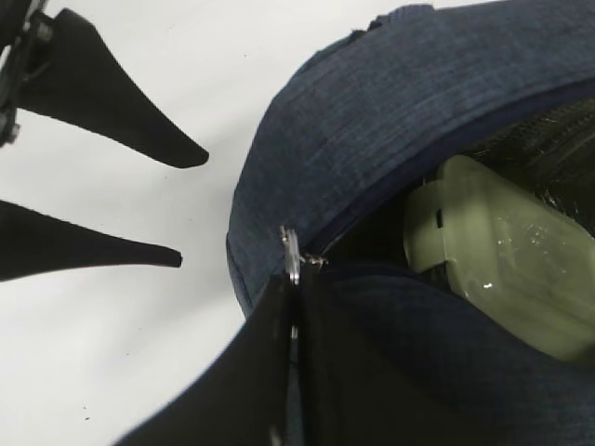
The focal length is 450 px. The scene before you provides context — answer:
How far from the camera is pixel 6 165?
346 millimetres

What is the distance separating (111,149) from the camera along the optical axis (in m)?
0.358

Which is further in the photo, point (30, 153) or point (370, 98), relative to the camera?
point (30, 153)

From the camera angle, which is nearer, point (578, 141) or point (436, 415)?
point (436, 415)

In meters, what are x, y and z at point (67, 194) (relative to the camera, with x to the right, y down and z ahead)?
(-0.170, -0.008, 0.336)

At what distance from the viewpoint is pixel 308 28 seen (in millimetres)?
439

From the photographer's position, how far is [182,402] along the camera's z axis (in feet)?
0.218

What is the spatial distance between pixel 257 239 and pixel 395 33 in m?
0.082

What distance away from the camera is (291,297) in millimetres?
103

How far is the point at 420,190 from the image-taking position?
0.228 meters

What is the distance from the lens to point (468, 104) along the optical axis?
0.120m

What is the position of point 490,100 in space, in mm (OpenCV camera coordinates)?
(50, -27, 120)

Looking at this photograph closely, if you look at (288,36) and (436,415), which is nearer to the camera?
(436,415)

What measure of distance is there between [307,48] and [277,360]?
0.387m

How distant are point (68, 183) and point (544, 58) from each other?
32.2 cm

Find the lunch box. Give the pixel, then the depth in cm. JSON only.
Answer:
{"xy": [493, 265], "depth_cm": 20.1}

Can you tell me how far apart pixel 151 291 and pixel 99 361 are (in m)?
0.051

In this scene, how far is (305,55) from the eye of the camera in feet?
1.379
